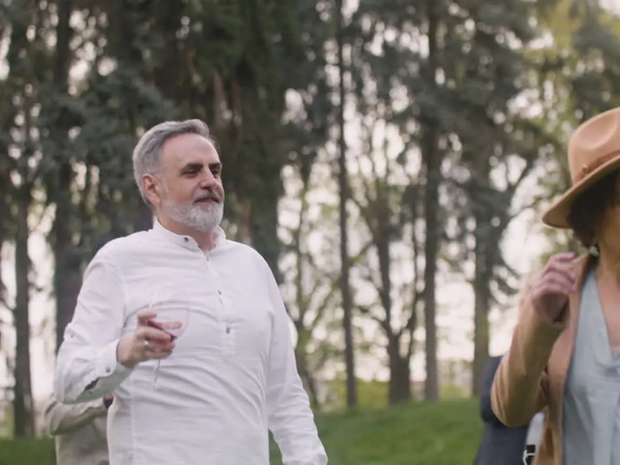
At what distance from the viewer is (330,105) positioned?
2398 centimetres

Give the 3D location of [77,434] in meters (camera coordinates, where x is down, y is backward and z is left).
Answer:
(0.86, -5.21, 0.99)

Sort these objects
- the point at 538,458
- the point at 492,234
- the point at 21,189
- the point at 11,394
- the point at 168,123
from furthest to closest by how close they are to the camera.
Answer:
1. the point at 11,394
2. the point at 492,234
3. the point at 21,189
4. the point at 168,123
5. the point at 538,458

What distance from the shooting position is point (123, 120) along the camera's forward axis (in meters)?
18.0

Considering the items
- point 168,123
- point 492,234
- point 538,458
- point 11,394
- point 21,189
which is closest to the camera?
point 538,458

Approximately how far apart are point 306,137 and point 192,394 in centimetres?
1994

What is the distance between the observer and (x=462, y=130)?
23.4 metres

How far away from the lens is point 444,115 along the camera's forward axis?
23.4 meters

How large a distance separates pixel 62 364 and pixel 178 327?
501mm

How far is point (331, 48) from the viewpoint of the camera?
2454cm

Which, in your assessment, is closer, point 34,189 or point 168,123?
point 168,123

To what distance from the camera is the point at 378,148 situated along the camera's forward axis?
93.0 ft

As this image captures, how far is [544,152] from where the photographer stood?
26507mm

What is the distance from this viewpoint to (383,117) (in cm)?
2505

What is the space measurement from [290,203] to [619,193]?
87.7ft

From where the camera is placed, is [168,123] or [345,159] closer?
[168,123]

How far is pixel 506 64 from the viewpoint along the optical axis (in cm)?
2357

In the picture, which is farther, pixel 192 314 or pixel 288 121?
pixel 288 121

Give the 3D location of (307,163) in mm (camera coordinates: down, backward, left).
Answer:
(-1360, -23783, 44)

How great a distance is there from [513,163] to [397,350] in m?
5.68

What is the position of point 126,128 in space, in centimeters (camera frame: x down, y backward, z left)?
(-155, -1808, 272)

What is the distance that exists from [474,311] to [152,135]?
837 inches

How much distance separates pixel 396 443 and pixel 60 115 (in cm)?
674
